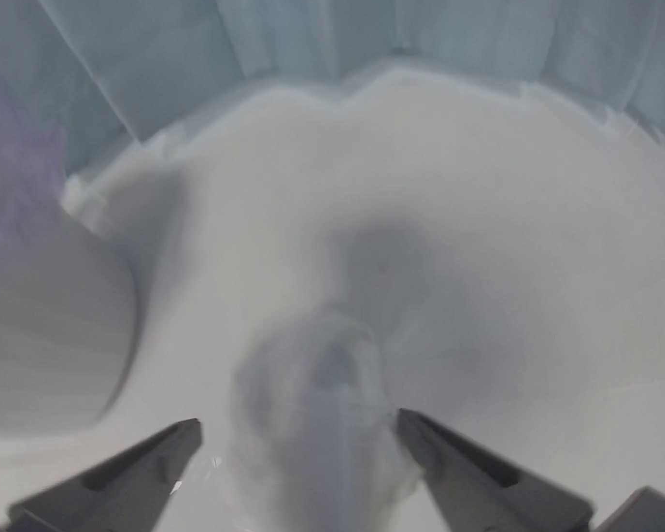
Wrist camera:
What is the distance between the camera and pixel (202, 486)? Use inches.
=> Approx. 3.6 inches.
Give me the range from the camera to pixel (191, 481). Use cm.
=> Approx. 9.4 centimeters.
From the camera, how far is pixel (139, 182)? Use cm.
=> Approx. 23.5 centimeters.
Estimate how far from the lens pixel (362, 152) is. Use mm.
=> Approx. 192 millimeters.
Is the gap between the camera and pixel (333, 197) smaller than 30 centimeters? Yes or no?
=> Yes.
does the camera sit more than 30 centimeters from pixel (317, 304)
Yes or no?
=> No.
